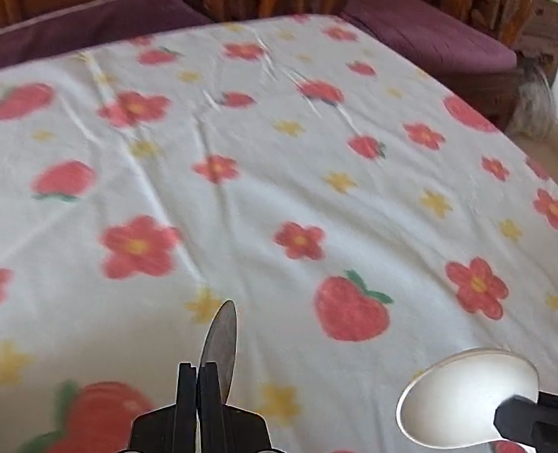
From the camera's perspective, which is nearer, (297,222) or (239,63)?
(297,222)

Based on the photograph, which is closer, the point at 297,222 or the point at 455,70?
the point at 297,222

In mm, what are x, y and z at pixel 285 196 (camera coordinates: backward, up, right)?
(-331, 23, 5)

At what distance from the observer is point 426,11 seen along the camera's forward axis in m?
1.101

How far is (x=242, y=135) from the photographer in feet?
1.250

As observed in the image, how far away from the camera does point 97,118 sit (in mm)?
381

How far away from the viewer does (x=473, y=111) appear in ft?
1.611

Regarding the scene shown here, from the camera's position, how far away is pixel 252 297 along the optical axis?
0.869ft

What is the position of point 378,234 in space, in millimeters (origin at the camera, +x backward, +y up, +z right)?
(-317, -5, 74)

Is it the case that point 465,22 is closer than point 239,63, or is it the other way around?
point 239,63

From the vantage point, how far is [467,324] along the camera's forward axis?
27.2 centimetres

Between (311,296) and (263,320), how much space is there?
0.117 feet

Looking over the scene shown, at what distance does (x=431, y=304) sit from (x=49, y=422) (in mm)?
247

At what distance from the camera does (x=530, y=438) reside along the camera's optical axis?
134 millimetres

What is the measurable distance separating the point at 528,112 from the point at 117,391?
1.747 m

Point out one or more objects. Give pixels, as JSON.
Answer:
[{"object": "metal spoon", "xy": [222, 346]}]

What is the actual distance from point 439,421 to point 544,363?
0.170 metres

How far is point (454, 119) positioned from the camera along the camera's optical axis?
0.464 meters
